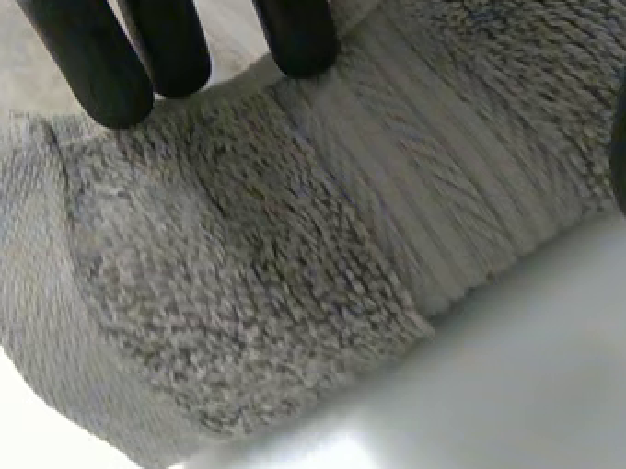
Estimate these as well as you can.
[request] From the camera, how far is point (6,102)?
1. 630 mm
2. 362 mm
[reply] 1.
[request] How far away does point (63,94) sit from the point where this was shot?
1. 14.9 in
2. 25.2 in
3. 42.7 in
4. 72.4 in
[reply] 2.
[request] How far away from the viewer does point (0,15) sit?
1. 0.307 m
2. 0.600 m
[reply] 2.
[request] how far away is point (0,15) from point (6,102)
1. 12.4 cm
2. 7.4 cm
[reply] 2.
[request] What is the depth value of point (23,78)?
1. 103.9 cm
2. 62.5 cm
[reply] 2.
